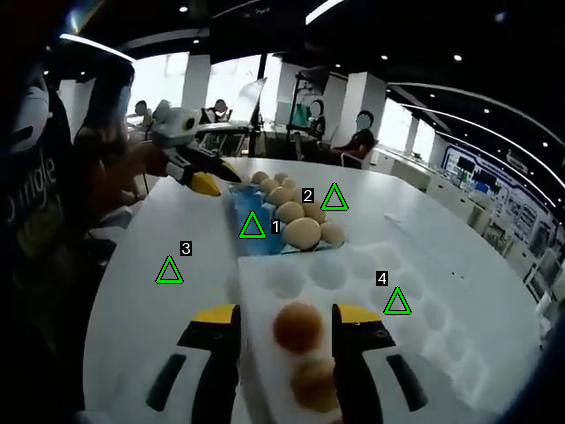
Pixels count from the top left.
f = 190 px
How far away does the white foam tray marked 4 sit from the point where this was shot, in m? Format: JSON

{"value_m": 0.168}

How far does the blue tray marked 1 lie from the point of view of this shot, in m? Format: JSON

{"value_m": 0.261}

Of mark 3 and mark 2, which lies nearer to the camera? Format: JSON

{"value": "mark 3"}

